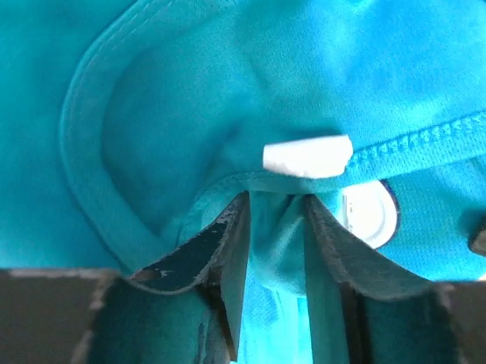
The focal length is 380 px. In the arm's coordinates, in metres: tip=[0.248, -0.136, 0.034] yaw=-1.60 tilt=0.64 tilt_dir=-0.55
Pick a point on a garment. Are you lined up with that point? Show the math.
Garment: at (114, 64)
Where the gripper would land if lowered vertically: (276, 201)
Gap right in the image ≈ -0.053 m
Gap up in the image ≈ 0.054 m
Image right, in the arm's axes = (cos(yaw), sin(yaw)) = (cos(-1.60), sin(-1.60)) = (-0.029, -1.000)
Image up, in the arm's axes = (-sin(yaw), cos(yaw)) = (1.000, -0.029)
Move = gap right × image right + gap up × image up = -0.053 × (-0.029, -1.000) + 0.054 × (1.000, -0.029) = (0.056, 0.051) m
Target = tip + move = (0.248, -0.136) + (0.056, 0.051) = (0.304, -0.085) m
Distance to move = √(0.056² + 0.051²) = 0.076 m
Lined up (within 0.02 m)? 0.076 ≥ 0.02, so no
